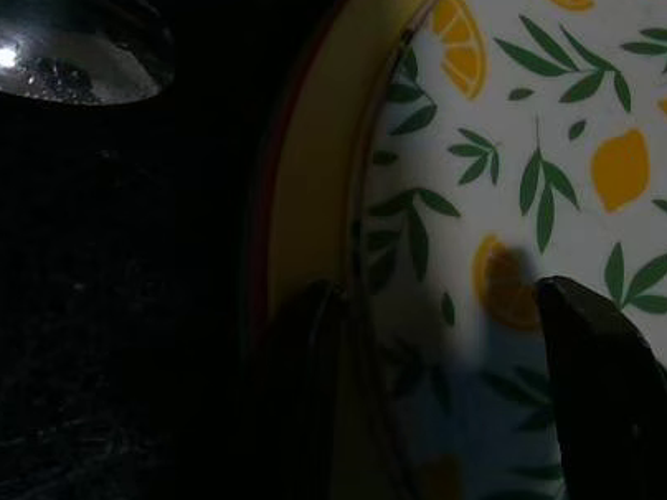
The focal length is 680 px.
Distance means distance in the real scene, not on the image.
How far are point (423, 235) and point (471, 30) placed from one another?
0.043 meters

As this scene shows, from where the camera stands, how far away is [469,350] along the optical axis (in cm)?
10.9

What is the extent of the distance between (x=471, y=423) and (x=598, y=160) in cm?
5.8

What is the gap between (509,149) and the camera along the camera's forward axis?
121mm

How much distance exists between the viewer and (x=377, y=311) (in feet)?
0.346

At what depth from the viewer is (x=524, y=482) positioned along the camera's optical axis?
10.5 centimetres

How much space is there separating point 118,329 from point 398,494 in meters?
0.063

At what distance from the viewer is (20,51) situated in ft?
0.458

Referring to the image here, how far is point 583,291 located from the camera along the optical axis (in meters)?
0.098

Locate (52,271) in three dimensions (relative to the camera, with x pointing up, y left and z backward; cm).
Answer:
(-0.4, 5.3, -13.2)

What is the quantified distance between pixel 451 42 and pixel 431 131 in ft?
0.064

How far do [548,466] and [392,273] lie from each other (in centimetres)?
4.0

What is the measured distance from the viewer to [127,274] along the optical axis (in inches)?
5.29

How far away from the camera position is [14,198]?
13.5cm

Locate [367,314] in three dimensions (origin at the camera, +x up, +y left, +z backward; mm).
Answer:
(-10, -5, -105)

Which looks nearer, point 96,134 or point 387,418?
point 387,418

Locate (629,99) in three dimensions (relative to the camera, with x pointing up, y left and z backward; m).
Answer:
(0.031, -0.061, -0.132)

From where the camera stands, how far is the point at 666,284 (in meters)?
0.123
